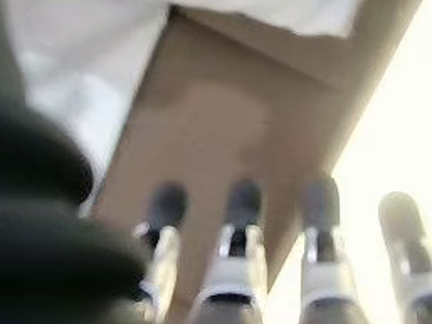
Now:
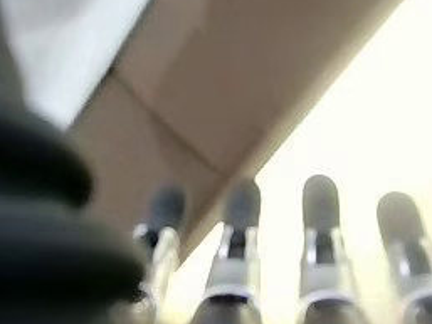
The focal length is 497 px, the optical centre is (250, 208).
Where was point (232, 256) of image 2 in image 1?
on the gripper
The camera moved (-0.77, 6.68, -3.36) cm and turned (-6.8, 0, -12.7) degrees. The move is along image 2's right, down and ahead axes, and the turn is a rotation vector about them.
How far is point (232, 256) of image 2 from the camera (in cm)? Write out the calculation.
In image 1: it moves with the camera, so can't triangulate
Estimated depth ≈ 16.0 cm
